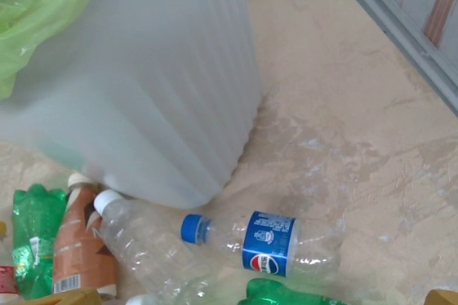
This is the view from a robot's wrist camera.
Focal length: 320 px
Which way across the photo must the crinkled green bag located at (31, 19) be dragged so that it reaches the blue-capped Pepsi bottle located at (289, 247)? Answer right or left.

Right.

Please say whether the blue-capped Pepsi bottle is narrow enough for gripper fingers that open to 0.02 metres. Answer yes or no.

No.

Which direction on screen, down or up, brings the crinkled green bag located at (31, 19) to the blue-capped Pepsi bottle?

Down.

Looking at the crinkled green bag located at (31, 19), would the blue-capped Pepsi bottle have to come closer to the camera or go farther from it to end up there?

Closer.

